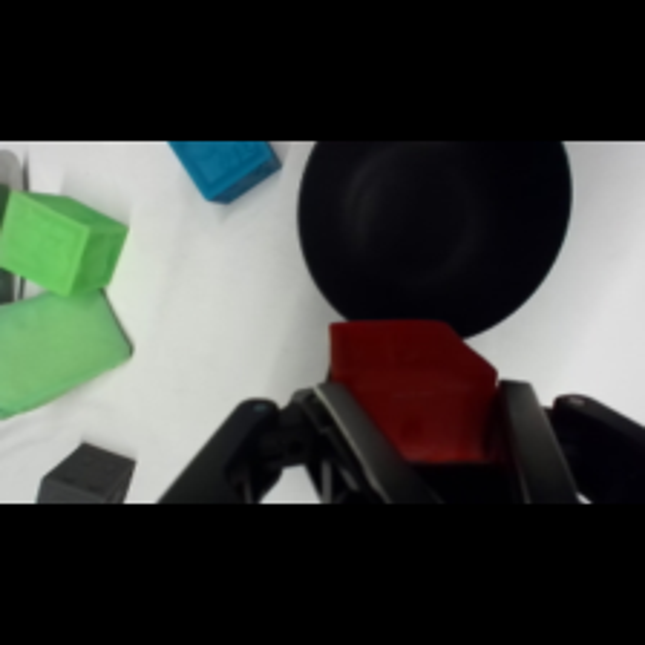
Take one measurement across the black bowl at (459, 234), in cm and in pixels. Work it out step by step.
Actual span ≈ 17.3 cm
Opposite edges: (300, 238), (562, 238)
Span in the image = 562 - 300 = 262 px
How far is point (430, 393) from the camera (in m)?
0.12
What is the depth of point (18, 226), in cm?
24.6
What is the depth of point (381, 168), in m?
0.28
